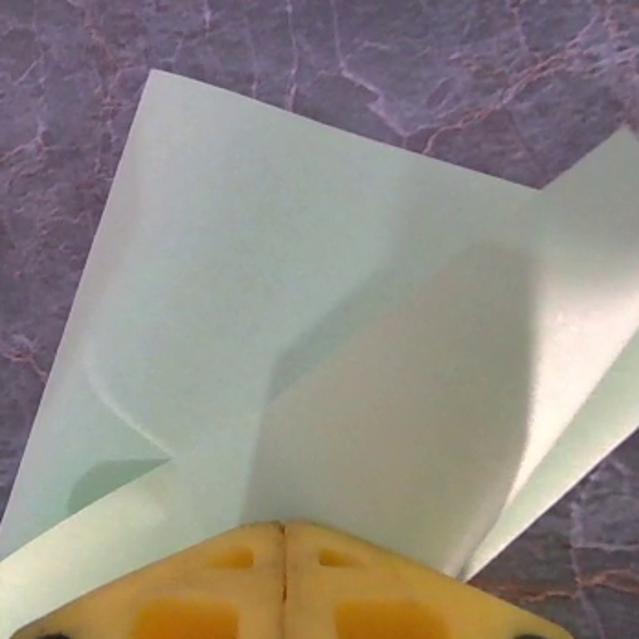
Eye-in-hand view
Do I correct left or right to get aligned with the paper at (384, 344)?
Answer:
right
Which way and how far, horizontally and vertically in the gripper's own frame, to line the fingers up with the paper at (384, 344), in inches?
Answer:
right by 0.4 in / up by 1.1 in
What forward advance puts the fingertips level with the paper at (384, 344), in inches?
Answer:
around 0.3 in
